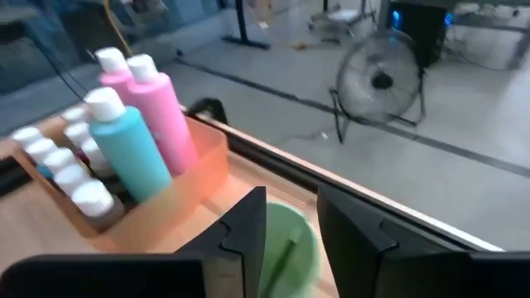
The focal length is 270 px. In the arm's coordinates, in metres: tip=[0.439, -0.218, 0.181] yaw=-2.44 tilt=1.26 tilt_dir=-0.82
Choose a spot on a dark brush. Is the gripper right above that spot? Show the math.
Dark brush: pixel (281, 265)
Spot straight below the gripper: (307, 287)
Offset right in the picture ≈ -0.021 m
Offset up in the picture ≈ 0.043 m
Picture right, in the arm's axes = (cos(yaw), sin(yaw)) = (cos(-2.44), sin(-2.44)) = (-0.764, -0.645)
Picture up, in the arm's axes = (-sin(yaw), cos(yaw)) = (0.645, -0.764)
Move = offset right × picture right + offset up × picture up = -0.021 × (-0.764, -0.645) + 0.043 × (0.645, -0.764) = (0.044, -0.019) m
New position = tip + move = (0.439, -0.218) + (0.044, -0.019) = (0.483, -0.237) m
Length of the move = √(0.044² + (-0.019)²) = 0.048 m
Lined up (within 0.02 m)? 0.048 ≥ 0.02, so no
